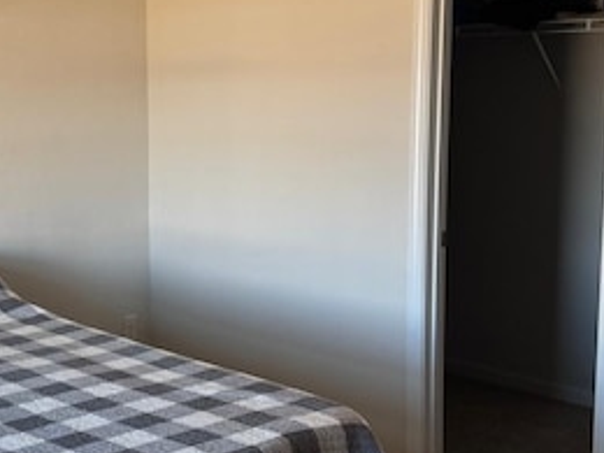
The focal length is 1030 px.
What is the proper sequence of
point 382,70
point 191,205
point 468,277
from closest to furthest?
point 382,70, point 191,205, point 468,277

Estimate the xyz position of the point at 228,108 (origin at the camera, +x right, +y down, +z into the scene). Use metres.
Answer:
(-0.28, -0.45, 3.91)

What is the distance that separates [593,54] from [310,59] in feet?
4.48

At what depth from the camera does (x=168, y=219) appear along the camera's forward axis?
4.19 meters

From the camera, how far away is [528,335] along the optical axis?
4696 millimetres

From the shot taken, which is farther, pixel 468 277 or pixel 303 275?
pixel 468 277

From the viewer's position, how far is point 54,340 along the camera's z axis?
9.64 feet

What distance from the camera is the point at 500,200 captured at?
471cm

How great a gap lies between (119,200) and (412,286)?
1.34m

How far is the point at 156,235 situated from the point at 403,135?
51.5 inches

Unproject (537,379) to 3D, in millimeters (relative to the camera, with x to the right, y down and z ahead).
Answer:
(1020, 673, 4685)

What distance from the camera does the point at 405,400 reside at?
3.54 meters

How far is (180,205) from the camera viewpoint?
414 cm

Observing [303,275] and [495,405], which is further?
[495,405]

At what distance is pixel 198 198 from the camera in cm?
407

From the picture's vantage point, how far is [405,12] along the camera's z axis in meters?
3.33

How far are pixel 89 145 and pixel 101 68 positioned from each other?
1.00ft

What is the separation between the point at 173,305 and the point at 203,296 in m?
0.19

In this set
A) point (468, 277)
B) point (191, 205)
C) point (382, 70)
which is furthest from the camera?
point (468, 277)

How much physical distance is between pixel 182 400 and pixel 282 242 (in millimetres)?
1446

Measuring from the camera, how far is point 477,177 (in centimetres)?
478

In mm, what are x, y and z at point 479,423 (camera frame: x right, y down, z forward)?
(706, 797, 4281)

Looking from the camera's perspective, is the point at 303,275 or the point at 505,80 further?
the point at 505,80
